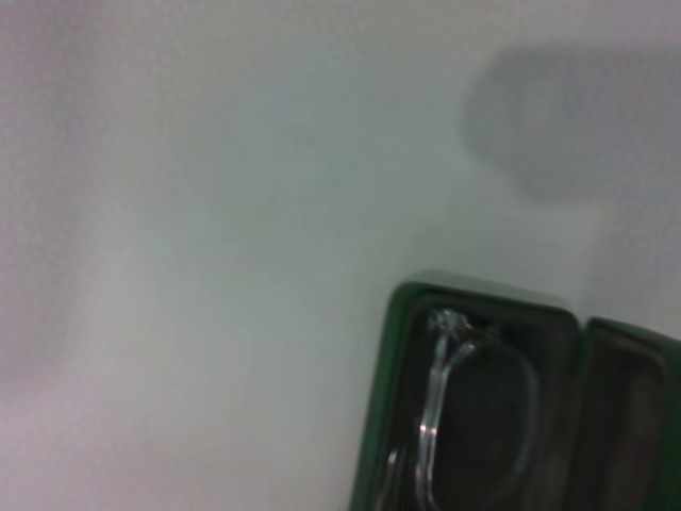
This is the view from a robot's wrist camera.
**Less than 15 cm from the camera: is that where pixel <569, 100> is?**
no

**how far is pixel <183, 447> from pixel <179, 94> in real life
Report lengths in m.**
0.113 m

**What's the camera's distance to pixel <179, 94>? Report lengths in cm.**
20.3 cm

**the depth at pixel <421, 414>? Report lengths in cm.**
21.5 cm

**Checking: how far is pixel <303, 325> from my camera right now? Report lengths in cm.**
21.3 cm

